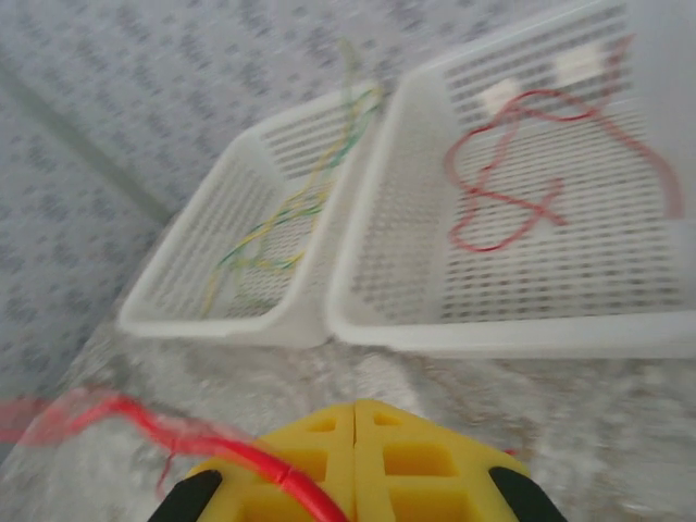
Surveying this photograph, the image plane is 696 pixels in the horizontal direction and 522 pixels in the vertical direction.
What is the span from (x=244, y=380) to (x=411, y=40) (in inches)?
16.40

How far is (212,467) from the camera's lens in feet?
0.215

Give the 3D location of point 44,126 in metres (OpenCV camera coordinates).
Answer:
(-0.544, -0.240, 0.749)

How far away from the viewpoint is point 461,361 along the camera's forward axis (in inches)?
13.52

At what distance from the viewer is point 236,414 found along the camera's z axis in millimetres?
434

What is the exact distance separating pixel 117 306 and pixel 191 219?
30.5 centimetres

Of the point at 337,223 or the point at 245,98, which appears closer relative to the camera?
the point at 337,223

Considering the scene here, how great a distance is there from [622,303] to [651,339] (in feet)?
0.416

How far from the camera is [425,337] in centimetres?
24.8

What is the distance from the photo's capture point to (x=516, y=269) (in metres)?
0.363

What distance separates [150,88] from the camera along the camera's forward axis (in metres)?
0.642

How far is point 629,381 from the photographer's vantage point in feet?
0.898

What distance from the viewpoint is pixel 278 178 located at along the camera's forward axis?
0.658m

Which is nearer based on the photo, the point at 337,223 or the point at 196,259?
the point at 337,223

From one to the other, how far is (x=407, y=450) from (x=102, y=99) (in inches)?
31.73

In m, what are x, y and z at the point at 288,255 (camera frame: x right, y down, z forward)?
(-0.079, -0.008, 0.554)

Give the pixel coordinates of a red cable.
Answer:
(233, 449)

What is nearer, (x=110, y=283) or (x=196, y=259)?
(x=196, y=259)
